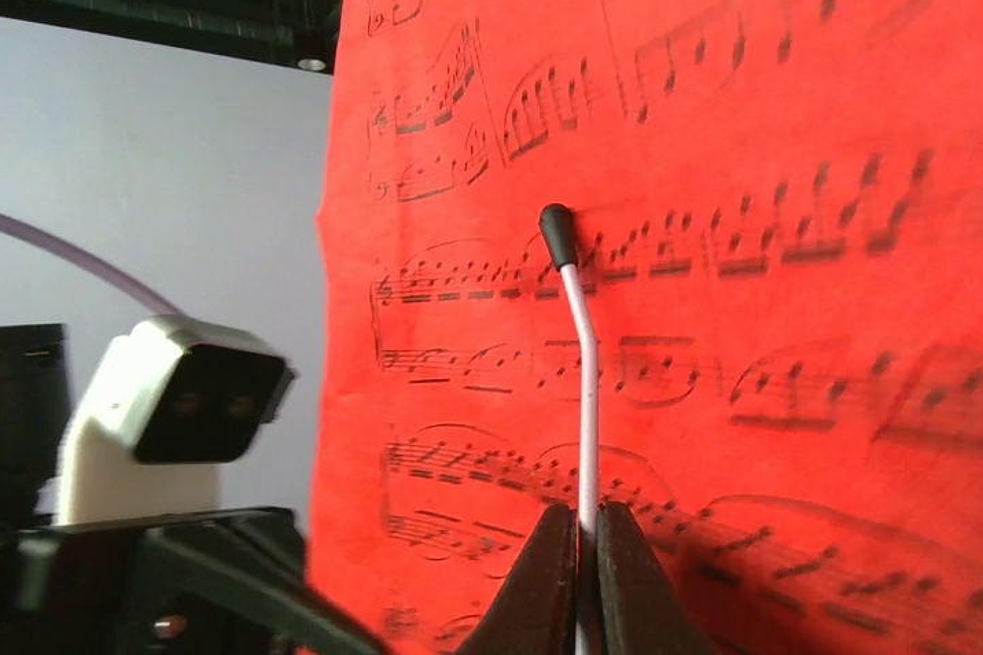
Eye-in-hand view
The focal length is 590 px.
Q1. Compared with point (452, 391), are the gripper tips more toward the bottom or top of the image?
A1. The gripper tips are nearer the bottom of the image than point (452, 391).

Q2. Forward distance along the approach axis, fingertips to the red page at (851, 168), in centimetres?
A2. Approx. 2.5 cm.

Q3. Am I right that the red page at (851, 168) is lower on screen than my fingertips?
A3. No.

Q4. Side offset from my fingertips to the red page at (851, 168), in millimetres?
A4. About 40 mm to the right.

